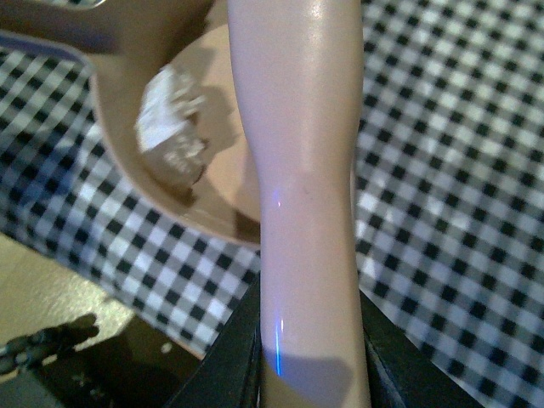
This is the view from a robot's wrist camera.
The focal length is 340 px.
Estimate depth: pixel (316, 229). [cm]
7.7 cm

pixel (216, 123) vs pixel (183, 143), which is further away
pixel (216, 123)

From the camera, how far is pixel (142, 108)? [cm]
21.4 cm

